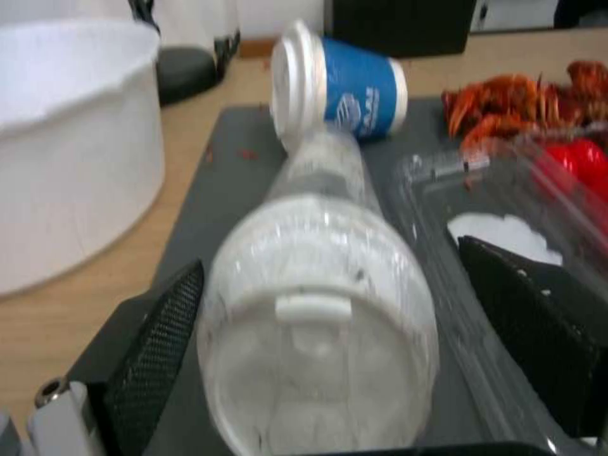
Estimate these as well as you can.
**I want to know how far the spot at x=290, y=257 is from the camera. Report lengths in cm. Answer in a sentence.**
In this image, the depth of the spot at x=290, y=257 is roughly 9.1 cm.

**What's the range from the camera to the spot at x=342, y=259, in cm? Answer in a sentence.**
Along the camera's viewing axis, the spot at x=342, y=259 is 8.9 cm out.

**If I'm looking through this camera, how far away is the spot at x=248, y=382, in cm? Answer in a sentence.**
Looking through the camera, the spot at x=248, y=382 is about 10.4 cm away.

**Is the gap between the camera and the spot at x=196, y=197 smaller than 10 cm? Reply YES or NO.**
NO

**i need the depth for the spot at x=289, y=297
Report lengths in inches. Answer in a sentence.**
The spot at x=289, y=297 appears at a camera distance of 3.4 in.

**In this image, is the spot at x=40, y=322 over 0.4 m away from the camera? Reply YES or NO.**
NO

